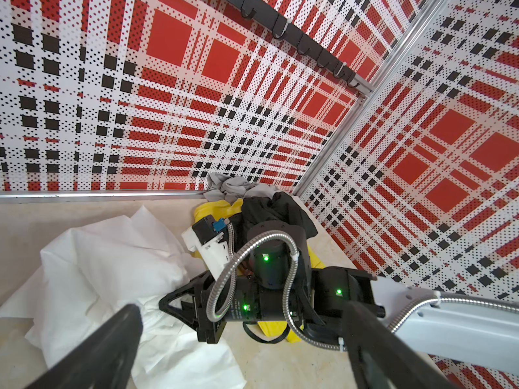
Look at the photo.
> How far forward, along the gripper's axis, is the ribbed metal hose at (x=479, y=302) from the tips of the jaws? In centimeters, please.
9.3
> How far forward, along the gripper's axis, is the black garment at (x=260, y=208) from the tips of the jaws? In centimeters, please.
37.0
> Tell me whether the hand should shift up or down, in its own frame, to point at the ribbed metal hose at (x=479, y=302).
down
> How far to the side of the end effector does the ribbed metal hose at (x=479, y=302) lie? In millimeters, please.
right 256
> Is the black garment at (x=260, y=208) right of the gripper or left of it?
right
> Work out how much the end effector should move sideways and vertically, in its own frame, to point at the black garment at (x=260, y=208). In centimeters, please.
right 5.1, down 17.1
